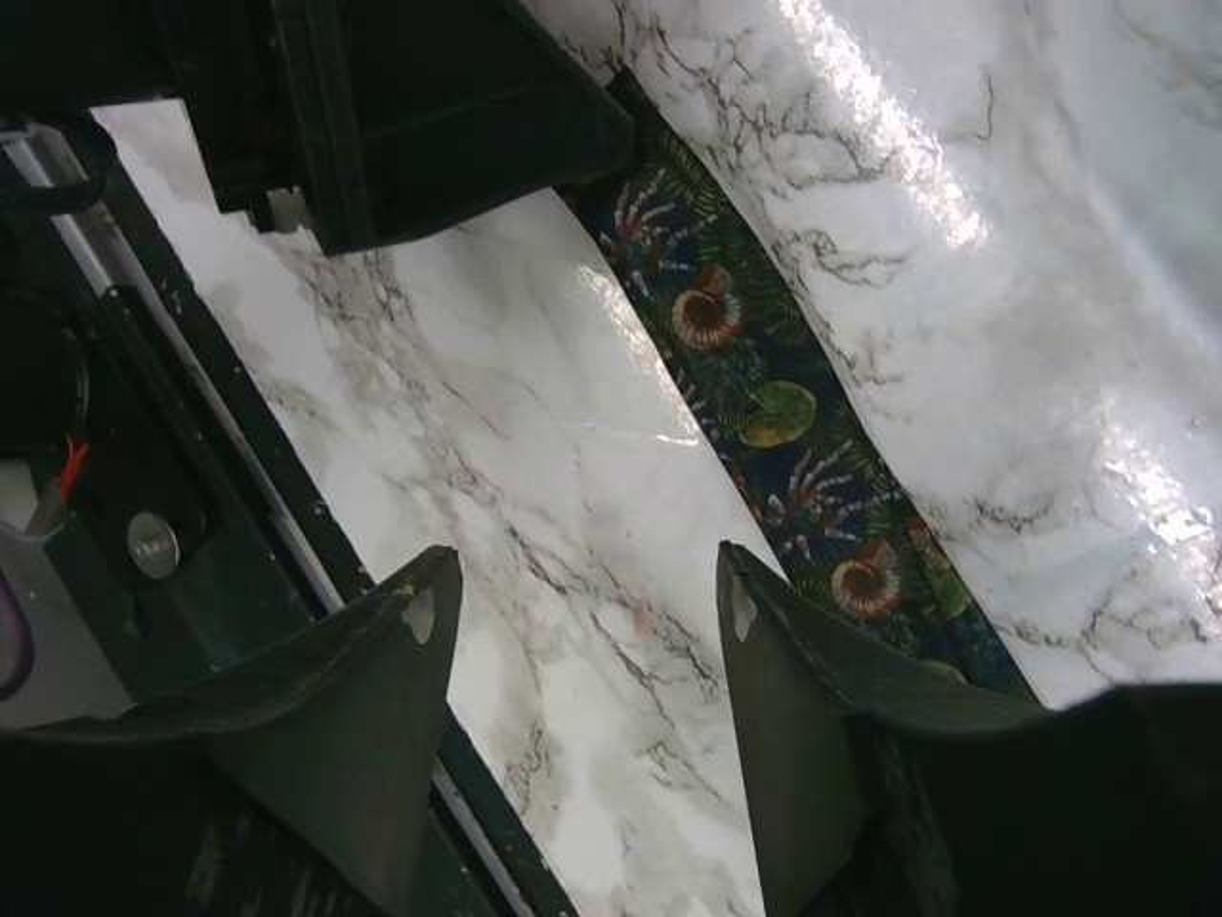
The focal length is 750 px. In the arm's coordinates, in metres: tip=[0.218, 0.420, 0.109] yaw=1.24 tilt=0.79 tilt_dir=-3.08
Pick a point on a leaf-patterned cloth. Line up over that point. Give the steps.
Leaf-patterned cloth: pixel (860, 553)
Spot straight below the gripper: (702, 482)
Offset right in the picture ≈ 0.049 m
Offset up in the picture ≈ -0.016 m
Picture right, in the arm's axes = (cos(yaw), sin(yaw)) = (cos(1.24), sin(1.24)) = (0.325, 0.946)
Picture up, in the arm's axes = (-sin(yaw), cos(yaw)) = (-0.946, 0.325)
Move = offset right * picture right + offset up * picture up = 0.049 * (0.325, 0.946) + (-0.016) * (-0.946, 0.325) = (0.031, 0.041) m
New position = tip + move = (0.218, 0.420) + (0.031, 0.041) = (0.249, 0.461) m
Length of the move = sqrt(0.031^2 + 0.041^2) = 0.051 m
Lined up before the move (within 0.02 m)? 0.051 >= 0.02, so no
